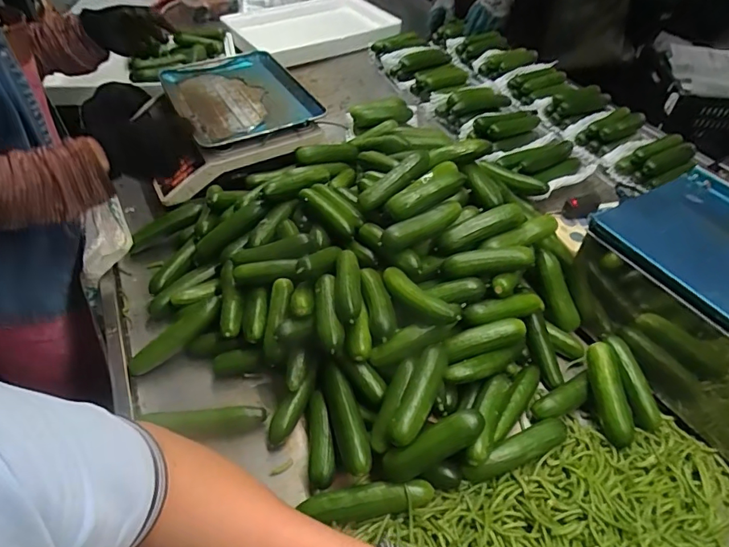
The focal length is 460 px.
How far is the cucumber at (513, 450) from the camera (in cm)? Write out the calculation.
Endpoints: (465, 479), (565, 425)
True size: about 12.1 cm
Size in the image = sqrt((565 - 465)^2 + (479 - 425)^2) = 114 px
Depth = focal length * true size / size in the image = 460 * 12.1 / 114 = 48.8 cm
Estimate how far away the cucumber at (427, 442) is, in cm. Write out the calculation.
Endpoints: (382, 476), (482, 417)
True size: about 11.7 cm
Size in the image = sqrt((482 - 382)^2 + (476 - 417)^2) = 116 px
Depth = focal length * true size / size in the image = 460 * 11.7 / 116 = 46.4 cm
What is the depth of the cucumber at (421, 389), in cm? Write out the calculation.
Endpoints: (442, 345), (397, 447)
True size: about 11.6 cm
Size in the image = sqrt((442 - 397)^2 + (447 - 345)^2) = 111 px
Depth = focal length * true size / size in the image = 460 * 11.6 / 111 = 48.1 cm
